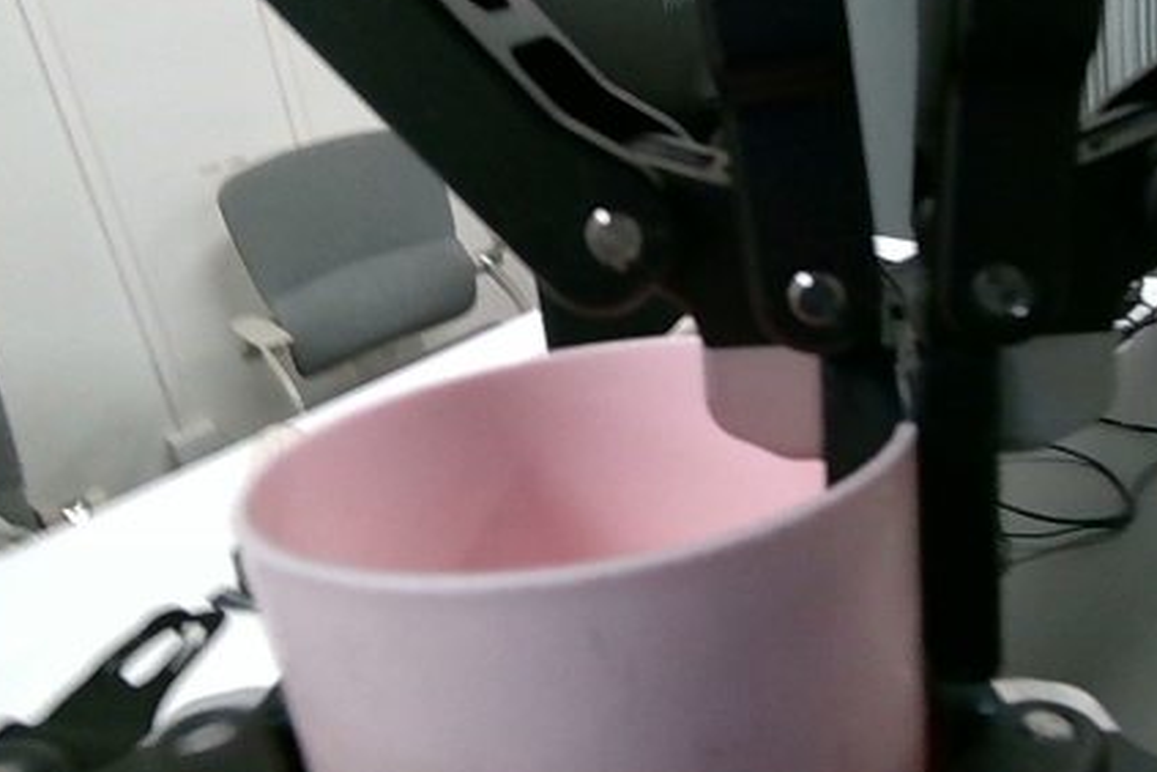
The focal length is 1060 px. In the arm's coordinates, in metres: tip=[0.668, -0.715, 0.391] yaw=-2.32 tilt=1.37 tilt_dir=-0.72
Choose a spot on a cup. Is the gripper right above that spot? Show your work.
Cup: at (597, 683)
Where the gripper would land: (648, 656)
Offset right in the picture: about 0.008 m (as if seen from straight overhead; perspective puts the point's pixel left of the landing spot)
Offset up in the picture: about -0.063 m
Picture right, in the arm's axes = (cos(yaw), sin(yaw)) = (cos(-2.32), sin(-2.32)) = (-0.681, -0.732)
Picture up, in the arm's axes = (-sin(yaw), cos(yaw)) = (0.732, -0.681)
Move = offset right * picture right + offset up * picture up = 0.008 * (-0.681, -0.732) + (-0.063) * (0.732, -0.681) = (-0.052, 0.037) m
Goal = tip + move = (0.668, -0.715) + (-0.052, 0.037) = (0.616, -0.678) m
Length of the move = sqrt((-0.052)^2 + 0.037^2) = 0.064 m
Lined up (within 0.02 m)? 0.064 >= 0.02, so no
